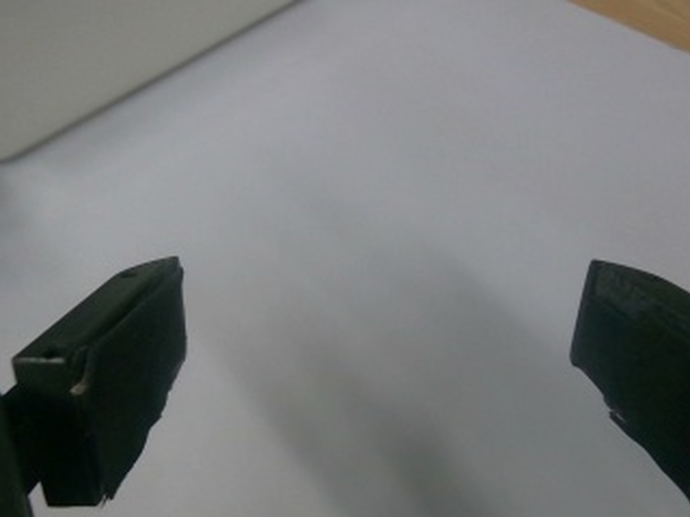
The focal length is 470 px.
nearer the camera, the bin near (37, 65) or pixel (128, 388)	pixel (128, 388)
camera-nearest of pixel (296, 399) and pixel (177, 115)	pixel (296, 399)
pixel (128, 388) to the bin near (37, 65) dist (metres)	0.246
